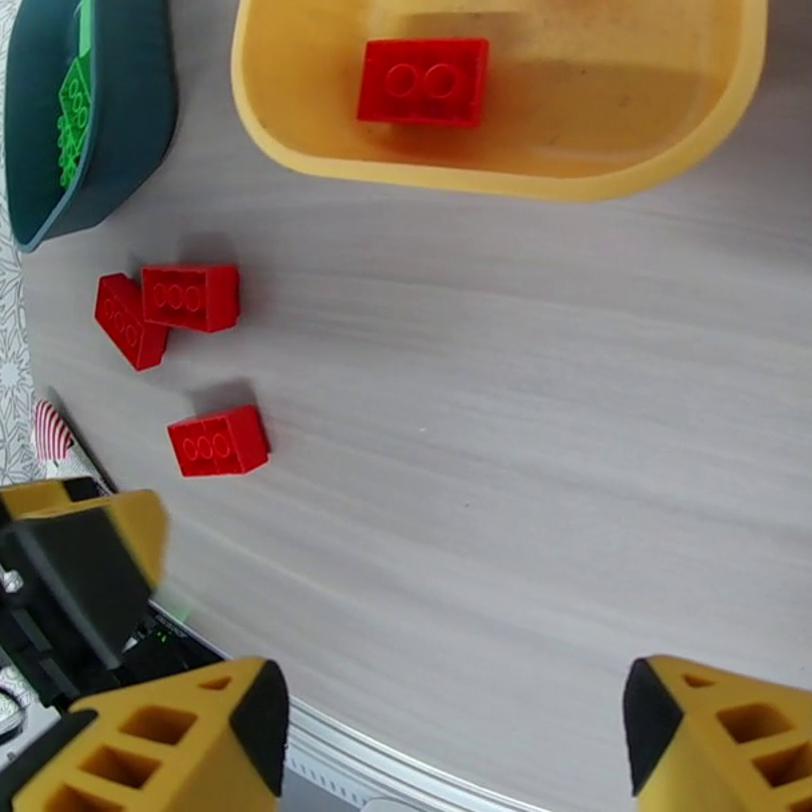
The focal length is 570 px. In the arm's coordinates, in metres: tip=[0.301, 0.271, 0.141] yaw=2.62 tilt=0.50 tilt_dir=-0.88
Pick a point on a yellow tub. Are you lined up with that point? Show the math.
Yellow tub: at (611, 94)
Spot straight below the gripper: (631, 452)
Offset right in the picture ~ -0.009 m
Offset up in the picture ~ 0.125 m
Picture right, in the arm's axes = (cos(yaw), sin(yaw)) = (cos(2.62), sin(2.62)) = (-0.867, 0.498)
Picture up, in the arm's axes = (-sin(yaw), cos(yaw)) = (-0.498, -0.867)
Move = offset right * picture right + offset up * picture up = -0.009 * (-0.867, 0.498) + 0.125 * (-0.498, -0.867) = (-0.054, -0.113) m
Target = tip + move = (0.301, 0.271) + (-0.054, -0.113) = (0.247, 0.158) m
Distance to move = sqrt((-0.054)**2 + (-0.113)**2) = 0.125 m
Lined up (within 0.02 m)? 0.125 >= 0.02, so no
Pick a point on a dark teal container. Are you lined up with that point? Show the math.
Dark teal container: at (132, 66)
Spot straight below the gripper: (631, 452)
Offset right in the picture ~ -0.240 m
Offset up in the picture ~ 0.186 m
Picture right, in the arm's axes = (cos(yaw), sin(yaw)) = (cos(2.62), sin(2.62)) = (-0.867, 0.498)
Picture up, in the arm's axes = (-sin(yaw), cos(yaw)) = (-0.498, -0.867)
Move = offset right * picture right + offset up * picture up = -0.240 * (-0.867, 0.498) + 0.186 * (-0.498, -0.867) = (0.115, -0.281) m
Target = tip + move = (0.301, 0.271) + (0.115, -0.281) = (0.416, -0.010) m
Distance to move = sqrt(0.115**2 + (-0.281)**2) = 0.304 m
Lined up (within 0.02 m)? 0.304 >= 0.02, so no
